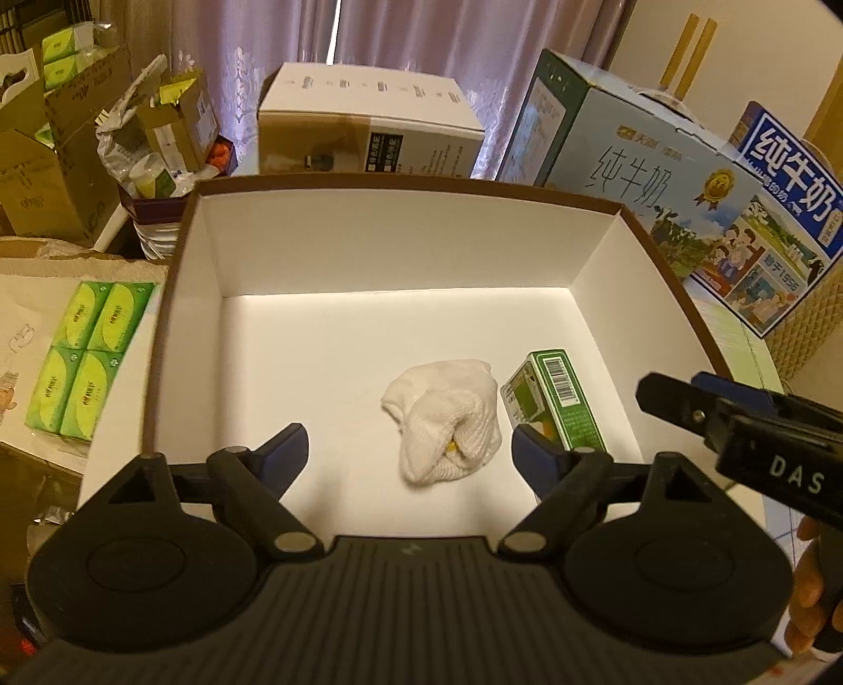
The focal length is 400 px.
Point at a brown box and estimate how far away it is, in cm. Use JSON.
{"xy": [183, 131], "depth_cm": 62.3}
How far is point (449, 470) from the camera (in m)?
0.24
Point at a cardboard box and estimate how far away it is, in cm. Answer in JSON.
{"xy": [323, 117], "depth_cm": 25.6}
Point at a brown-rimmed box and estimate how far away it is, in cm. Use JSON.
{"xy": [309, 289], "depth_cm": 31.2}
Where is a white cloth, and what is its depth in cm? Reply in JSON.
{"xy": [440, 403], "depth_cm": 22.4}
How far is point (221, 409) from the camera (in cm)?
24.5
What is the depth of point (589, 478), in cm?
8.1
